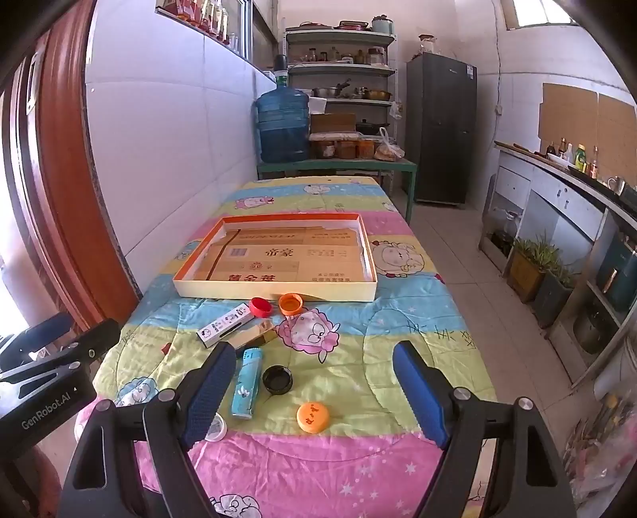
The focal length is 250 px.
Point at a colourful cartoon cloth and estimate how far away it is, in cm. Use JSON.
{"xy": [398, 319], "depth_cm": 30.2}
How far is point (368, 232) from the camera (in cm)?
49.5
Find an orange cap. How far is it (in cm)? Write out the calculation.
Pixel: (291, 304)
Edge pixels: (279, 308), (303, 300)
Apparent size = sqrt((303 - 279)^2 + (308 - 300)^2) = 25 px
Physical size ≈ 3.4 cm
Distance = focal length * physical size / apparent size = 250 * 3.4 / 25 = 34.0 cm
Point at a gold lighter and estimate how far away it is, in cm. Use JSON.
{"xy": [257, 334], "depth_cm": 26.9}
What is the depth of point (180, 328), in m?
0.295
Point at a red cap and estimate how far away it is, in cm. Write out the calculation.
Pixel: (261, 307)
Edge pixels: (249, 307), (273, 307)
Apparent size = 273 - 249 = 24 px
Physical size ≈ 3.2 cm
Distance = focal length * physical size / apparent size = 250 * 3.2 / 24 = 33.3 cm
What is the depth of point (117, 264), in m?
0.295
